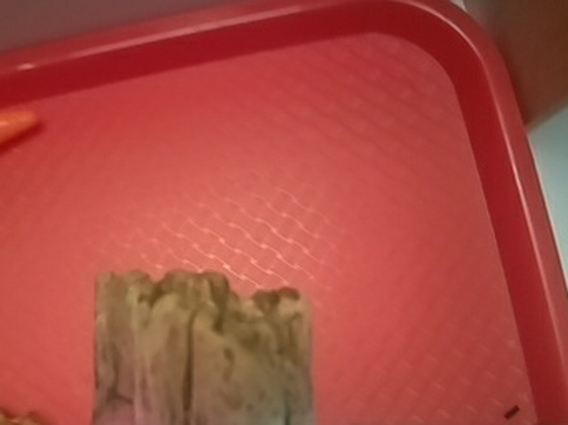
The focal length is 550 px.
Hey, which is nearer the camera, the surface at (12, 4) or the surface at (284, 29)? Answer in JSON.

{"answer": "surface at (12, 4)"}

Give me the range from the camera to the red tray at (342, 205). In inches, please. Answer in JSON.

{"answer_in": 9.9}

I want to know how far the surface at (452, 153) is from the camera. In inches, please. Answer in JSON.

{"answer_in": 10.4}

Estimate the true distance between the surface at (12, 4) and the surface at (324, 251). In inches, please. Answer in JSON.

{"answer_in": 6.6}

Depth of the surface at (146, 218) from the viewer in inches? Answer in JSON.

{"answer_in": 9.5}

